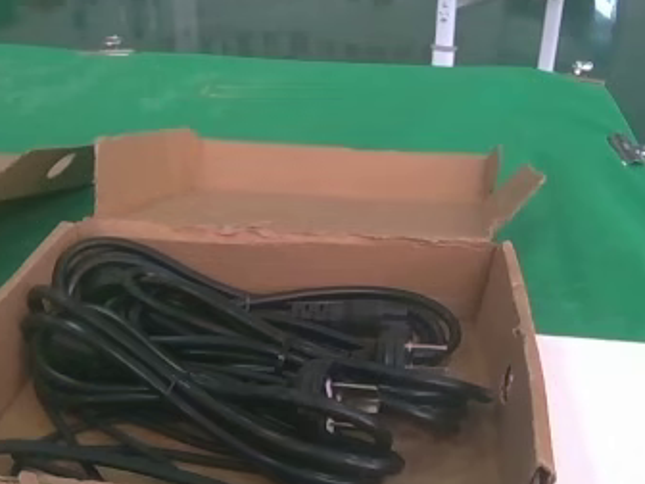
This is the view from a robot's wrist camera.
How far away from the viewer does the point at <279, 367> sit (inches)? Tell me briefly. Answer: The point at <279, 367> is at a depth of 13.3 inches.
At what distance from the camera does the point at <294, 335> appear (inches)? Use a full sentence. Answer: From the viewpoint of this photo, the point at <294, 335> is 14.6 inches away.
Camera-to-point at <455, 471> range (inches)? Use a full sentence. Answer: The distance from the camera to the point at <455, 471> is 12.4 inches.
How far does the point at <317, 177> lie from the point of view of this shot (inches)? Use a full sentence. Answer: The point at <317, 177> has a depth from the camera of 23.0 inches.
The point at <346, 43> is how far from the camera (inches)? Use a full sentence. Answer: Seen from the camera, the point at <346, 43> lies at a depth of 130.5 inches.
